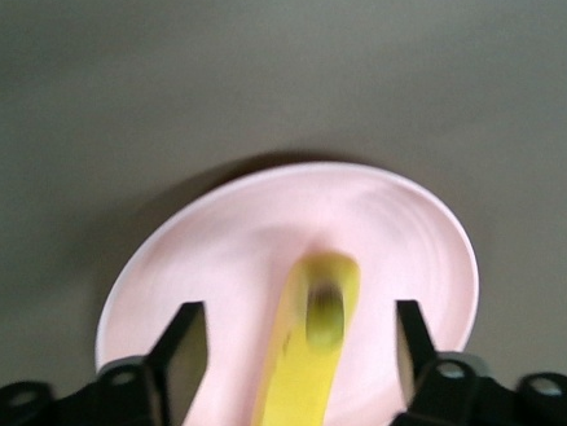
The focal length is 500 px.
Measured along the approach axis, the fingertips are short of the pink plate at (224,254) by 82mm.
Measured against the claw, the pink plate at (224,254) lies left.
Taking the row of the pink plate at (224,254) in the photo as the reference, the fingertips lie below it.
